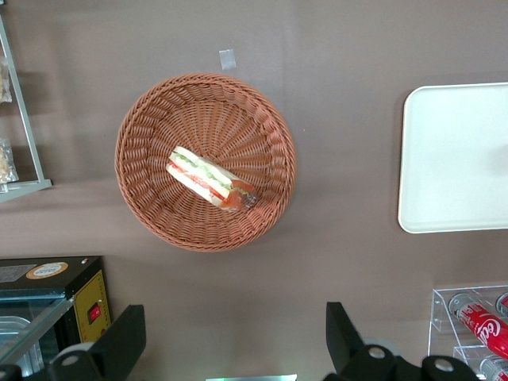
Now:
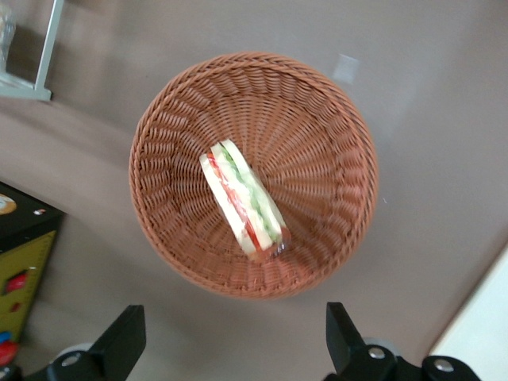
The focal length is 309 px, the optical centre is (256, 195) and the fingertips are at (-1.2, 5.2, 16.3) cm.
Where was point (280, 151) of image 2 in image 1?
[215, 135]
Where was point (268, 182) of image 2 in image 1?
[219, 160]
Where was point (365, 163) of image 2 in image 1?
[269, 113]
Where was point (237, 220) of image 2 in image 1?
[203, 191]
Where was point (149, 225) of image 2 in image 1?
[157, 228]
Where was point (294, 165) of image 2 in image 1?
[229, 140]
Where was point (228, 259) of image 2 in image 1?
[223, 226]
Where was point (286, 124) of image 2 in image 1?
[209, 115]
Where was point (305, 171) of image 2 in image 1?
[239, 140]
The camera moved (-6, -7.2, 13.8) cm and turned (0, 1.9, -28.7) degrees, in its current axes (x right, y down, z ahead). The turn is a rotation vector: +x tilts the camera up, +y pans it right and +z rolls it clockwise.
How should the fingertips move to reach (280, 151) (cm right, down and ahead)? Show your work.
Match in image 1: (215, 135)
Lens distortion: small
With the camera's turn undone = (215, 135) rotated by (0, -1.9, 28.7) degrees = (239, 120)
Shift in x = 239 - 280 = -41 px
Pixels from centre = 239 - 256 = -17 px
Depth = (focal length × move right - pixels from centre × move ahead) / shift = (309 × (-6) - (-17) × 13.8) / (-41) = (-1854 - (-234.6)) / (-41) = -1619.4 / (-41) = 39.5 cm
Right of the camera = (x - centre x) × depth / focal length = (280 - 256) × 39.5 / 309 = 3.1 cm
Down from the camera = (y - centre y) × depth / focal length = (151 - 195) × 39.5 / 309 = -5.6 cm
From the fingertips = (right, down, depth) - fingertips = (3.1, -5.6, 39.5) - (-1.2, 5.2, 16.3) = (4.3, -10.8, 23.2) cm
Between the fingers? no
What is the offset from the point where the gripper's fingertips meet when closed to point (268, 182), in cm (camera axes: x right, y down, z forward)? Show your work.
Match in image 1: (219, 160)
Lens distortion: small
With the camera's turn undone = (219, 160) rotated by (0, -1.9, 28.7) degrees = (230, 144)
Shift in x = 230 - 268 = -38 px
Pixels from centre = 230 - 256 = -26 px
Depth = (focal length × move right - pixels from centre × move ahead) / shift = (309 × (-6) - (-26) × 13.8) / (-38) = (-1854 - (-358.8)) / (-38) = -1495.2 / (-38) = 39.3 cm
Right of the camera = (x - centre x) × depth / focal length = (268 - 256) × 39.3 / 309 = 1.5 cm
Down from the camera = (y - centre y) × depth / focal length = (182 - 195) × 39.3 / 309 = -1.7 cm
From the fingertips = (right, down, depth) - fingertips = (1.5, -1.7, 39.3) - (-1.2, 5.2, 16.3) = (2.7, -6.9, 23.0) cm
Between the fingers? no
